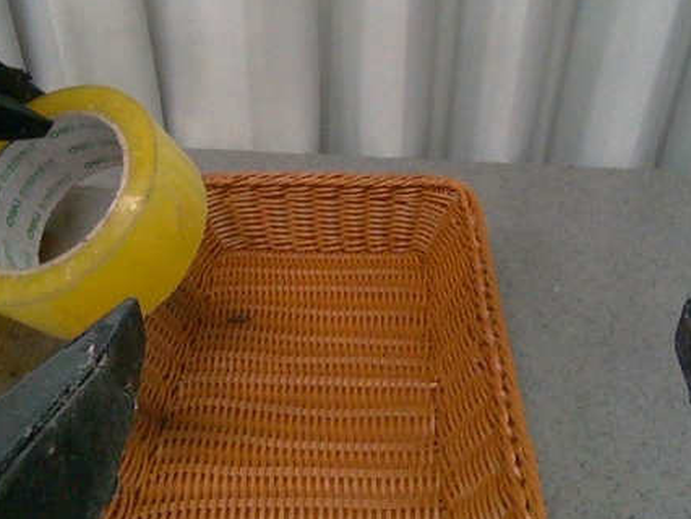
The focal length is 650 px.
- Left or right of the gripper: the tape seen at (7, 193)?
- left
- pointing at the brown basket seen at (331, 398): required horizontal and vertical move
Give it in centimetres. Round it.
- 2 centimetres to the left / 26 centimetres down
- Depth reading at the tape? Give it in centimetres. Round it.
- 31 centimetres
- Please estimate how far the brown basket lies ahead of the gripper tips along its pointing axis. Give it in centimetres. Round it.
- 21 centimetres
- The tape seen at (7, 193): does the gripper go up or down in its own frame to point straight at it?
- down
